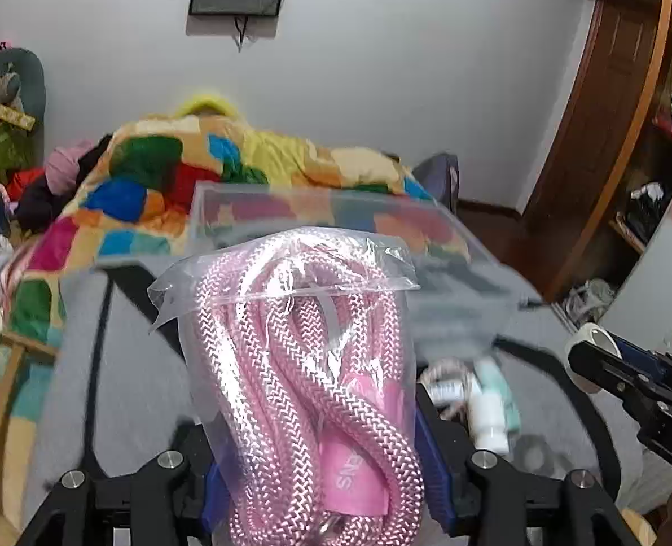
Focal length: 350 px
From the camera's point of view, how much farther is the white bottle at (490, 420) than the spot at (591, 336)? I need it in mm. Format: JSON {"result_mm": 44}
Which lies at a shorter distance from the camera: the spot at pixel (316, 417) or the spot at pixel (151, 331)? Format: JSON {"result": "spot at pixel (316, 417)"}
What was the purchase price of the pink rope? The price of the pink rope cannot be determined from the photo.
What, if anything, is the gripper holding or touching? The gripper is holding a clear plastic bag containing a coiled pink cord.
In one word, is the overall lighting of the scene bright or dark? Bright
